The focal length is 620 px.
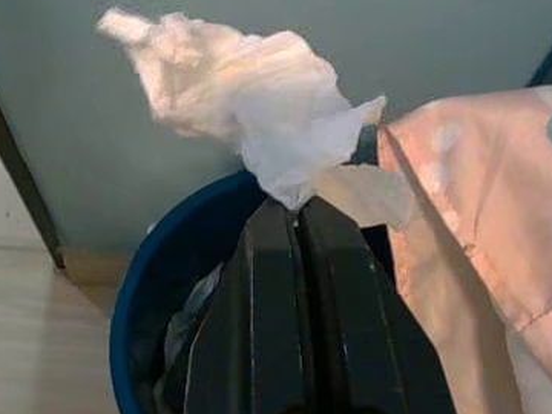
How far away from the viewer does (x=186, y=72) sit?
117 millimetres

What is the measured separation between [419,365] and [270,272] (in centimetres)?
2.1

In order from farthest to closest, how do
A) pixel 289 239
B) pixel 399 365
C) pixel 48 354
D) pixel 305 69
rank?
pixel 48 354 > pixel 305 69 > pixel 289 239 > pixel 399 365

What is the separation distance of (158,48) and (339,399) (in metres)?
0.073

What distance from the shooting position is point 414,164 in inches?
11.34

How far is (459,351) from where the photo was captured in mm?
313

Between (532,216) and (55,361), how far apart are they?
0.661 meters

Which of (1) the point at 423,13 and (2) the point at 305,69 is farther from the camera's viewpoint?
(1) the point at 423,13

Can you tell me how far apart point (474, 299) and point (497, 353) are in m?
0.024

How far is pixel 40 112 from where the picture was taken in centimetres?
53.5

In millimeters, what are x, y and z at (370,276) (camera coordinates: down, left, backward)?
(9, -12, -83)

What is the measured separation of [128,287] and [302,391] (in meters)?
0.467

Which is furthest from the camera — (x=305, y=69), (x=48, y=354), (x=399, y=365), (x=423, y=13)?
(x=48, y=354)

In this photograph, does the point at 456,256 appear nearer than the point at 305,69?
No

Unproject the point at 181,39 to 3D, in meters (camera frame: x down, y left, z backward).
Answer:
(-0.032, 0.018, -0.115)

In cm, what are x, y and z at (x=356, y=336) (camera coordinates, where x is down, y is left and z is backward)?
(1.5, -0.9, -7.5)

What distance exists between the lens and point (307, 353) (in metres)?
0.078

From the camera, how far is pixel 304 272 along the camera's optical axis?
90mm

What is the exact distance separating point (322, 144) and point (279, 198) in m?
0.013

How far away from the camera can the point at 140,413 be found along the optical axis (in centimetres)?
47.6

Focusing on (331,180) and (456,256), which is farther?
(456,256)

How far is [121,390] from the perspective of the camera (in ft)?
1.574

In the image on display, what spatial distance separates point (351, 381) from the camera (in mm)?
70
